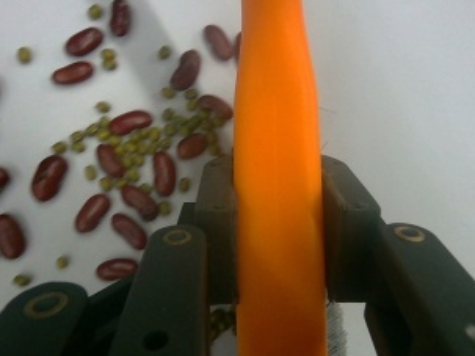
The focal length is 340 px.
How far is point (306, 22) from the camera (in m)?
0.156
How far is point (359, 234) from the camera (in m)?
0.066
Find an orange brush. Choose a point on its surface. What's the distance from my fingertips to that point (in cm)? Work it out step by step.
Where the fingertips would meet: pixel (273, 214), depth ≈ 11.2 cm
Orange brush: pixel (278, 195), depth ≈ 6.8 cm
Forward = object depth − fingertip depth = 6.8 − 11.2 = -4.4 cm
Right of the fingertips ≈ -0.3 cm
Down from the fingertips ≈ -0.7 cm
Straight-line distance = √(forward² + right² + down²) = √((-4.4)² + (-0.3)² + (-0.7)²) = 4.5 cm
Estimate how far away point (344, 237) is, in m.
0.066
